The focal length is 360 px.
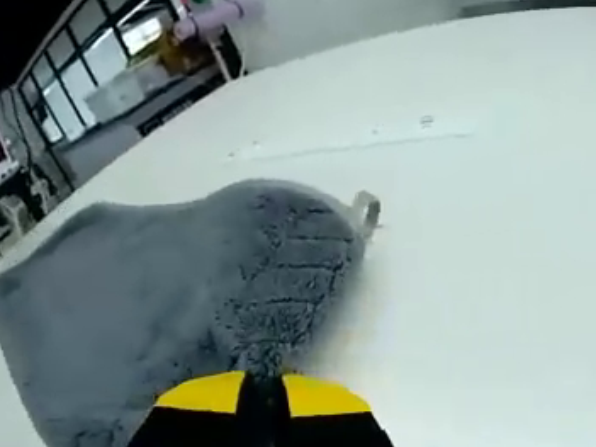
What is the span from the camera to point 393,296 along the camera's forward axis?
0.556 feet

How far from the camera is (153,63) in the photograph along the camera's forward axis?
2.339 metres

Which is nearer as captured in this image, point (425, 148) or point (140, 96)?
point (425, 148)

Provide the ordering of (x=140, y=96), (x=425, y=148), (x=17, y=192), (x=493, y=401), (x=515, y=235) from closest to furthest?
(x=493, y=401) → (x=515, y=235) → (x=425, y=148) → (x=17, y=192) → (x=140, y=96)

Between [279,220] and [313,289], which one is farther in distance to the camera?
[279,220]

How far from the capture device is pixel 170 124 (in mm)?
830

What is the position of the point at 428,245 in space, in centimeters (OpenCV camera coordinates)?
(7.2, 1.2, 18.8)

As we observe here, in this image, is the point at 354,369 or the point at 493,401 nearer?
the point at 493,401

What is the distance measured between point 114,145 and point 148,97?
0.397 metres

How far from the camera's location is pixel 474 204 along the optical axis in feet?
0.649

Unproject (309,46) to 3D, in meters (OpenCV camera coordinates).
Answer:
(0.112, -1.261, 2.360)

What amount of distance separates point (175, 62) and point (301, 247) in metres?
2.767

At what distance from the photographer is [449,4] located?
189.1cm

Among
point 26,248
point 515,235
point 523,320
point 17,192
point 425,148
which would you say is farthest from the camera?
point 17,192

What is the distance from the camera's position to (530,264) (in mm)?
147

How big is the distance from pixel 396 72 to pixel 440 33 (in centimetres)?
27.0

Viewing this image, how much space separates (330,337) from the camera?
16.4 cm

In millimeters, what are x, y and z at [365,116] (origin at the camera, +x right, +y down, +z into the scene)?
(76, -115, 376)

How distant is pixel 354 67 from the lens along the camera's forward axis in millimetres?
608

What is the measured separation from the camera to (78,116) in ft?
15.612

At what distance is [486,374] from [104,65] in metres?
5.165

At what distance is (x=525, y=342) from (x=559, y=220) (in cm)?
7.9

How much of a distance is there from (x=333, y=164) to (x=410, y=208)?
10.9cm
